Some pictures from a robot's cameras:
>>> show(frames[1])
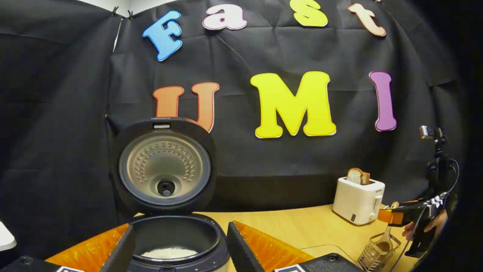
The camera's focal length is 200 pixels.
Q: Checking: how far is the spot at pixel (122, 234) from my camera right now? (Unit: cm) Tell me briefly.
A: Close to 10.5 cm.
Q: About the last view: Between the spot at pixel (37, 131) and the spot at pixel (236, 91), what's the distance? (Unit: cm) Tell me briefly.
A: That's roughly 90.4 cm.
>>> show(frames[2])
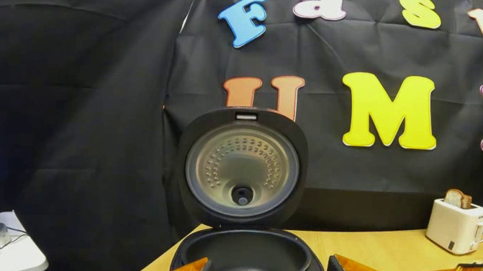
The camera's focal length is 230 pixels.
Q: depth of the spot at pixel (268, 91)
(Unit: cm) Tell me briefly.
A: Close to 86.5 cm.
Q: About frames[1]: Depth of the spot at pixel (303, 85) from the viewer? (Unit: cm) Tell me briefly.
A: The camera is 75.7 cm from the spot at pixel (303, 85).
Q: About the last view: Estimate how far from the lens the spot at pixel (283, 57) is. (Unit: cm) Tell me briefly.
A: Around 86.1 cm.
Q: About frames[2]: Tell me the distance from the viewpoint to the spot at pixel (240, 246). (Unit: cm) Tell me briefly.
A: That's 36.9 cm.
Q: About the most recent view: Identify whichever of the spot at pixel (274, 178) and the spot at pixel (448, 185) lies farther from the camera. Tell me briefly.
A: The spot at pixel (448, 185) is further away.
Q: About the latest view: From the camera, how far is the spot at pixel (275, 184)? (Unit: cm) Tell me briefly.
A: I'd estimate 38.5 cm.
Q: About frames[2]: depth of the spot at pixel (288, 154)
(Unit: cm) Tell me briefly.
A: Its depth is about 36.2 cm.
